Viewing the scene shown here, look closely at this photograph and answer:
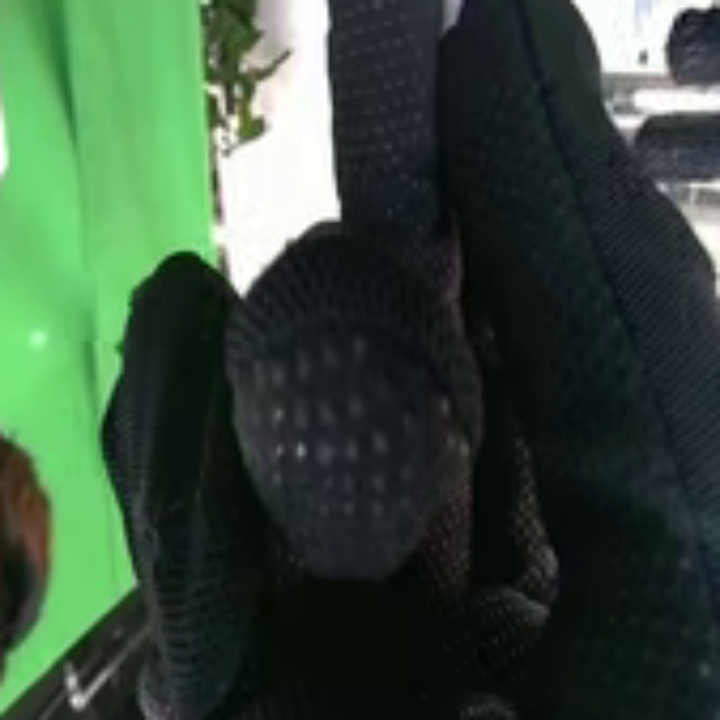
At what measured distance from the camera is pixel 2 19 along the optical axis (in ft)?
2.706

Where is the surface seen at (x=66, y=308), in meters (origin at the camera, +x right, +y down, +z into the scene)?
(-0.620, -0.061, 0.984)

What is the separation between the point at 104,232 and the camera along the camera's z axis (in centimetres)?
98.6

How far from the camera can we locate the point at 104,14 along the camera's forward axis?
93.8 cm

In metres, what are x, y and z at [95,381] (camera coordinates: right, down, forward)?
(-0.596, 0.027, 1.058)

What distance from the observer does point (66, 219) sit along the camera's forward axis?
0.962 m

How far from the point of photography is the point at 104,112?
0.958 metres

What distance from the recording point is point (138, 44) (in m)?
1.005

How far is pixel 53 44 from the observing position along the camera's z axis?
897 millimetres

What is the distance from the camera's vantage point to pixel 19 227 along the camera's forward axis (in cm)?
89.2

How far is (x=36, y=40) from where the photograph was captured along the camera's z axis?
34.38 inches
